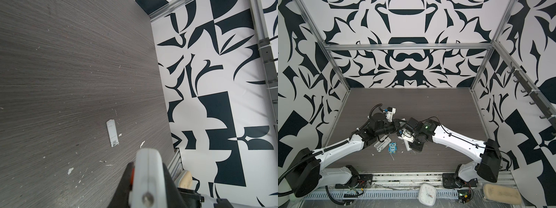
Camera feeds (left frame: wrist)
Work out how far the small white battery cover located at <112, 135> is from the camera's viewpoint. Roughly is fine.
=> It's roughly 32 centimetres from the lens.
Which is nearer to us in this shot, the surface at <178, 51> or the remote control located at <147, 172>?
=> Closer: the remote control located at <147, 172>
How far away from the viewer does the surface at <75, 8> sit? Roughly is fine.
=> Estimated at 28 centimetres.
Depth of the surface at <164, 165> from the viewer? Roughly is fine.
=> That's 9 centimetres.
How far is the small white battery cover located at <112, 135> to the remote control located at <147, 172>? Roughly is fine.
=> Best guess: 25 centimetres.
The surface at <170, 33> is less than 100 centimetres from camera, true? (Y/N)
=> Y
